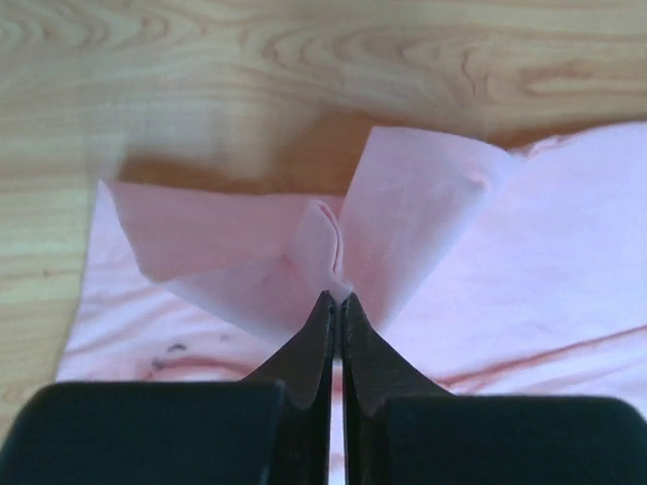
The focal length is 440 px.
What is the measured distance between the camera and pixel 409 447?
3.1cm

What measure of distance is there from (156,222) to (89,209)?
0.038 m

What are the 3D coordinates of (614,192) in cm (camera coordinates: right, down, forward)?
(20.7, -3.6, 29.9)

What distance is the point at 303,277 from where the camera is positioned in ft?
0.513

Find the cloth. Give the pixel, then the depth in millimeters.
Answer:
[401, 214], 198 millimeters

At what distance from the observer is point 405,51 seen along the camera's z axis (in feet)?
0.805

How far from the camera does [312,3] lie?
0.230 m

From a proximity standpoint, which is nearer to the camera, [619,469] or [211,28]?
[619,469]

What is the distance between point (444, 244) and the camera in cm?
20.1

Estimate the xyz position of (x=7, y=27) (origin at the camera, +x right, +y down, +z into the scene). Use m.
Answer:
(-0.151, -0.103, 0.214)

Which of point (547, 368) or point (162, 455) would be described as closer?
point (162, 455)

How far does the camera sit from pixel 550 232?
30.2cm

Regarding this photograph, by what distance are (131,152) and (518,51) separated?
232 millimetres

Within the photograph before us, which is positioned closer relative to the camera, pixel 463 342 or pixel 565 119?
pixel 565 119

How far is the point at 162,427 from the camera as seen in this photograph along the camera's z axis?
0.104ft

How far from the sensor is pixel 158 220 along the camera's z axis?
248mm

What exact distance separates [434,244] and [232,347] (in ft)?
0.530

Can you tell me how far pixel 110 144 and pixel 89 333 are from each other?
0.119 m
